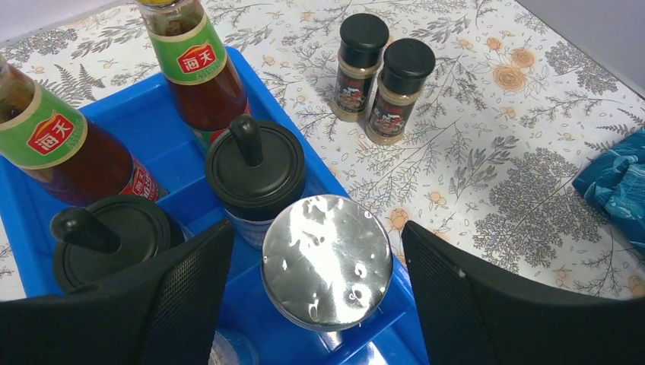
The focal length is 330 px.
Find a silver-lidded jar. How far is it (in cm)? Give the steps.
Position in the image: (327, 259)
Edges: (327, 195), (327, 331)
Apparent size = 331 − 195 = 136 px
Real size ≈ 5.6 cm
Depth = focal length × real size ÷ apparent size = 330 × 5.6 ÷ 136 = 13.6 cm
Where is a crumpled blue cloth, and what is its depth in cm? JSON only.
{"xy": [616, 183], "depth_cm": 31.2}
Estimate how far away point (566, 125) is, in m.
0.363
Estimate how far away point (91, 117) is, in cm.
24.7
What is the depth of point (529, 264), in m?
0.297
